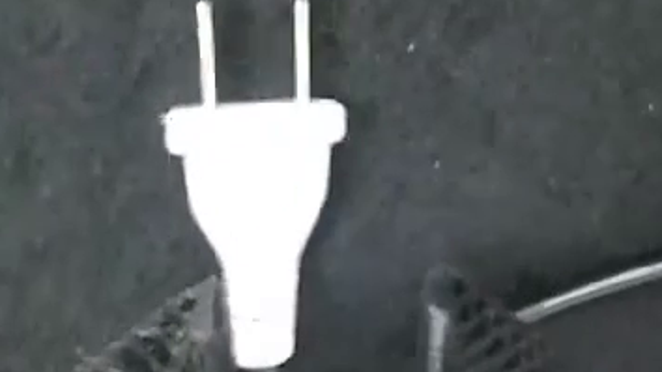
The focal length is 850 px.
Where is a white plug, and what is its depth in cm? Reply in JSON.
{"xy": [255, 156], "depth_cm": 11.2}
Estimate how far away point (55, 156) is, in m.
0.120
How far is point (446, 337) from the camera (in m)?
0.112
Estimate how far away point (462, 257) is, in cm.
13.1
